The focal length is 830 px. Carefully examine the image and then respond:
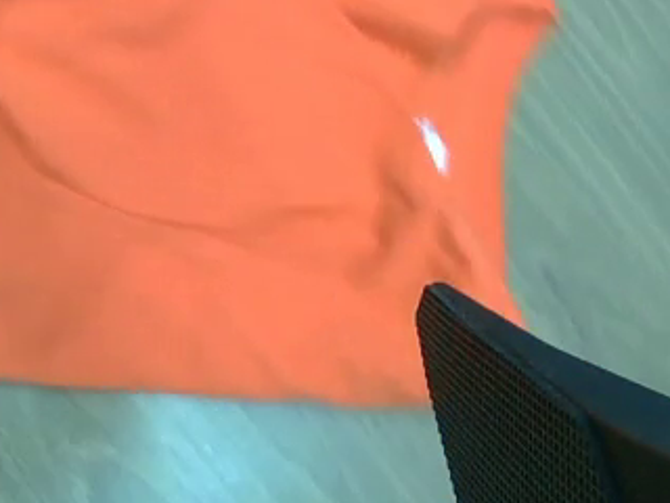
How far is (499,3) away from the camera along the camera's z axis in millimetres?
385

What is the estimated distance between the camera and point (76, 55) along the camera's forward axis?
0.304 meters

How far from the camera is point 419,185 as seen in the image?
0.359m

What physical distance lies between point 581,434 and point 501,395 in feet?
0.076

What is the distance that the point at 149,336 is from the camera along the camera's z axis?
307mm

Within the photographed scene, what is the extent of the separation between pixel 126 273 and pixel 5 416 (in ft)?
0.220

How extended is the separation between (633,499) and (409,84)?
0.961 ft

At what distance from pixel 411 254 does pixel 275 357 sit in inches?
2.87

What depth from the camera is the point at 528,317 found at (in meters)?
0.375

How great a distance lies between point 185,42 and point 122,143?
0.162 feet

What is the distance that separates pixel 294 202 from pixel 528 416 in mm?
236

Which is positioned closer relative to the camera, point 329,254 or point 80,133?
point 80,133

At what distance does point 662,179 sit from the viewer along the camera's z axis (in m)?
0.413

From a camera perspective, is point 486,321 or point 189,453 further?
point 189,453

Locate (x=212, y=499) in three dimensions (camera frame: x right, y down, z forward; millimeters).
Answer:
(-46, 93, 312)

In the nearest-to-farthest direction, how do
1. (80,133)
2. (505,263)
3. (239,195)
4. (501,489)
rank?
(501,489) < (80,133) < (239,195) < (505,263)

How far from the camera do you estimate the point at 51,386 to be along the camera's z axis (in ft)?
0.957

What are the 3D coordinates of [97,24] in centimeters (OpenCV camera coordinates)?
(-9.2, -8.9, 30.9)

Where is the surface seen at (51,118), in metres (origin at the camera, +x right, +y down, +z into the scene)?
(-0.107, -0.050, 0.298)

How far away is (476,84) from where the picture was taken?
1.209ft

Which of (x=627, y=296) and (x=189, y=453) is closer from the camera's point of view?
(x=189, y=453)

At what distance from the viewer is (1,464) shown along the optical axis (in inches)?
11.13

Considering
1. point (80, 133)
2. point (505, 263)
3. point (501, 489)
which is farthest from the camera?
point (505, 263)
